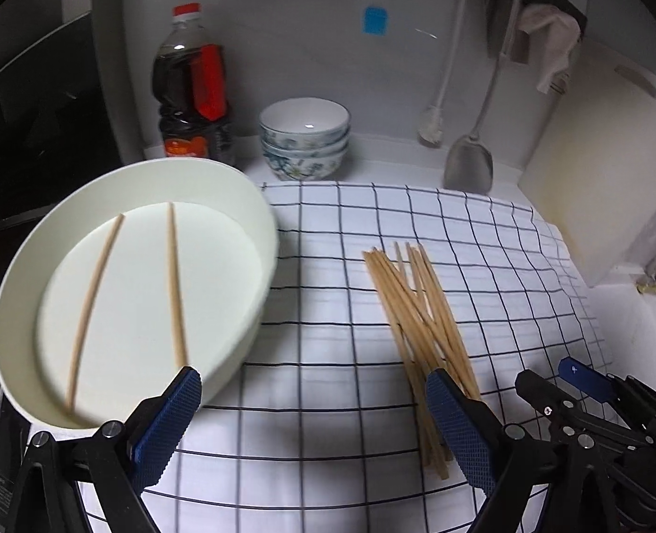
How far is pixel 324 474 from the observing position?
0.565 ft

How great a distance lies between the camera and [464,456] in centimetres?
6.9

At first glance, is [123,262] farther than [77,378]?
Yes

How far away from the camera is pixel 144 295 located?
0.226m

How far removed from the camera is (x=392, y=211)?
1.187 feet

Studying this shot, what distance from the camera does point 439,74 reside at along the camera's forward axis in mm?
359

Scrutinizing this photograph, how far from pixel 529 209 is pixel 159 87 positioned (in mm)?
567

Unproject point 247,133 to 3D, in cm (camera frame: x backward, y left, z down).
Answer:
(-41.6, 12.6, -21.5)

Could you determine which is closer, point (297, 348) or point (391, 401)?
point (391, 401)

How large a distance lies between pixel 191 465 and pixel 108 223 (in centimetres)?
29.1

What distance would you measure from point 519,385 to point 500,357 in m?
0.124

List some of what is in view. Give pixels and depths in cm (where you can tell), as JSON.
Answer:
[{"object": "dark sauce bottle", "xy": [191, 87], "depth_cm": 26.9}, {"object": "white cutting board", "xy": [605, 173]}, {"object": "white brush", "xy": [436, 115], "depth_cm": 40.5}, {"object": "checked cloth", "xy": [338, 446], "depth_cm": 18.9}, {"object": "white tub", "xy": [262, 224], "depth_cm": 24.0}, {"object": "metal spatula", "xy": [469, 159], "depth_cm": 38.3}]

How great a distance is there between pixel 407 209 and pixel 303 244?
0.488ft

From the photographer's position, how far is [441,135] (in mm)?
432

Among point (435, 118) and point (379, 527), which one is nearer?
point (379, 527)

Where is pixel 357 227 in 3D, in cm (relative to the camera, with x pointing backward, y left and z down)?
(-34.6, -3.6, -4.7)

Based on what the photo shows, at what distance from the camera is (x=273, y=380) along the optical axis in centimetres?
21.8

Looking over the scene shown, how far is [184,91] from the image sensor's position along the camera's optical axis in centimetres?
26.8
